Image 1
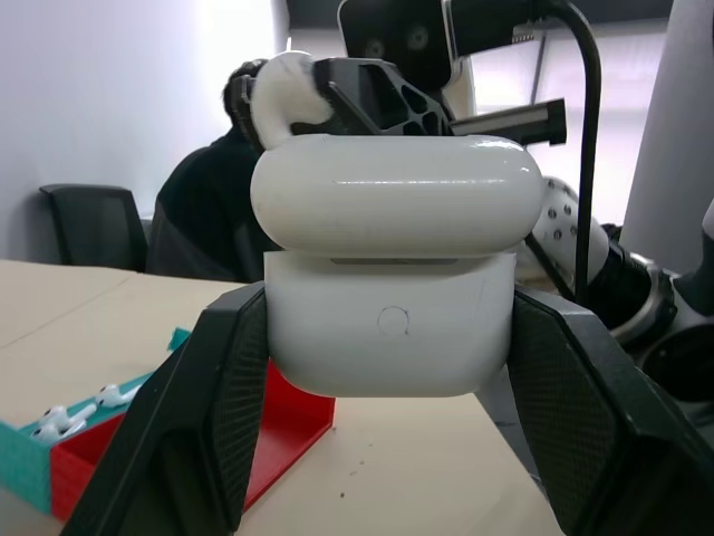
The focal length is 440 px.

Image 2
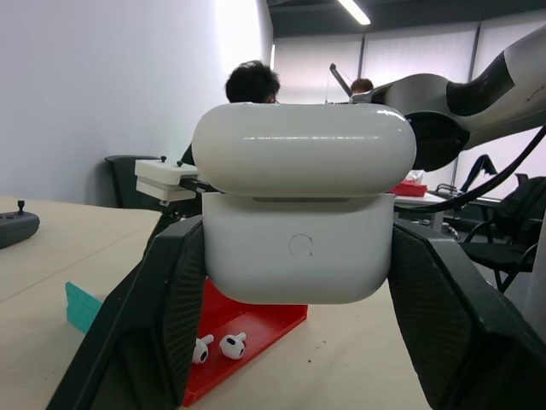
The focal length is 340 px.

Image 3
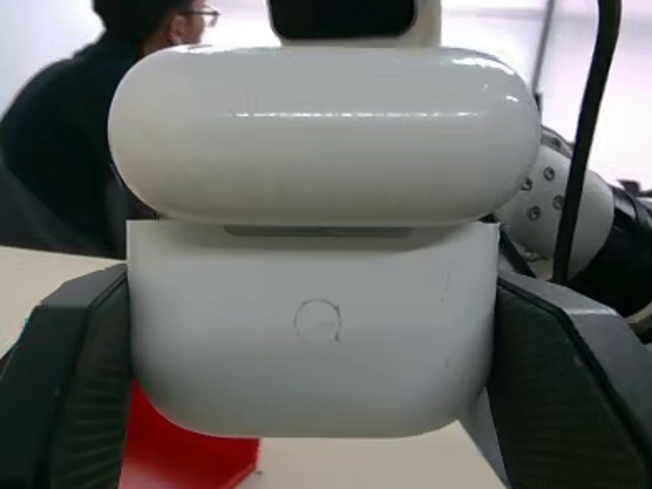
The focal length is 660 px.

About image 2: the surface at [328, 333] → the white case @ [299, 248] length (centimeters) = 27
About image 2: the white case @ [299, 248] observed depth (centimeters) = 8
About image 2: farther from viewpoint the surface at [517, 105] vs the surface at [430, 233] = surface at [517, 105]
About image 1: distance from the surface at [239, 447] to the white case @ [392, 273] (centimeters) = 4
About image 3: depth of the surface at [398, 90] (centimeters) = 8
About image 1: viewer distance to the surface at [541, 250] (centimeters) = 23
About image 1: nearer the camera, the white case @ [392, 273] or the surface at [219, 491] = surface at [219, 491]
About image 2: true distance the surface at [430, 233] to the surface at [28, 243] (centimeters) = 60
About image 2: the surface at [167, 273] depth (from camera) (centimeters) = 7
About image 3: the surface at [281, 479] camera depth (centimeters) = 33
